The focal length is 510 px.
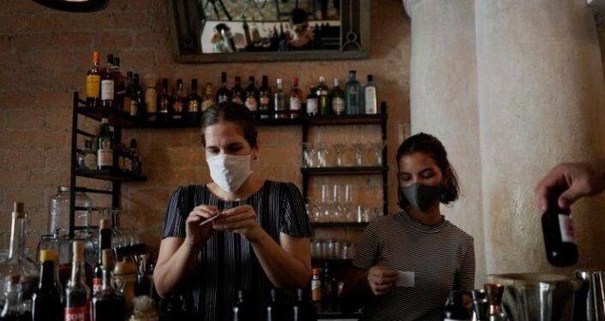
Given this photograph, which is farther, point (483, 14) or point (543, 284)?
point (483, 14)

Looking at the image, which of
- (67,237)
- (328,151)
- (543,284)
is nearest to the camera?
(543,284)

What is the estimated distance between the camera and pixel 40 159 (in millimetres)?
3580

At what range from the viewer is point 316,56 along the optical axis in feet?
11.5

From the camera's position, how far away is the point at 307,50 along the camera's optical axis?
11.5 ft

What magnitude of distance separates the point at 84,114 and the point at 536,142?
246cm

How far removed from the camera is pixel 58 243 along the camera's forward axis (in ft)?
7.50

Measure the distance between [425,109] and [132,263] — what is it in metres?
2.16

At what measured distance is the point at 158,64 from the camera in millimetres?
3627

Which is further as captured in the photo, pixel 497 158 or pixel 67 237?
pixel 67 237

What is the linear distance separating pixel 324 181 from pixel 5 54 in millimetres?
2451

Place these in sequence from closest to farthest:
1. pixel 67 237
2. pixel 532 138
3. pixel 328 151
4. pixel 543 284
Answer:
pixel 543 284 → pixel 532 138 → pixel 67 237 → pixel 328 151

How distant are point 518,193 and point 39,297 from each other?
185 centimetres

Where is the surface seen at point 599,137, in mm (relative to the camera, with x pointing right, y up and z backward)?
(1259, 98, -2182)

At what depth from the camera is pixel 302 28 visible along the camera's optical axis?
348cm

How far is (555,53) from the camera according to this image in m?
2.19

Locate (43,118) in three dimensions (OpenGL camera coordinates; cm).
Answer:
(-182, 29, -361)

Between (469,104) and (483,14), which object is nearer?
(483,14)

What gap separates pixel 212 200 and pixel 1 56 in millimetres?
2968

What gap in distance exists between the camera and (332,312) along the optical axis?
291 centimetres

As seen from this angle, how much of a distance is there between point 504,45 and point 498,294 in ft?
4.80

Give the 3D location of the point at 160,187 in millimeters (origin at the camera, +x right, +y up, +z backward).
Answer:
(-973, -182, -3529)

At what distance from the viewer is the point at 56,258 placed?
1.29 metres
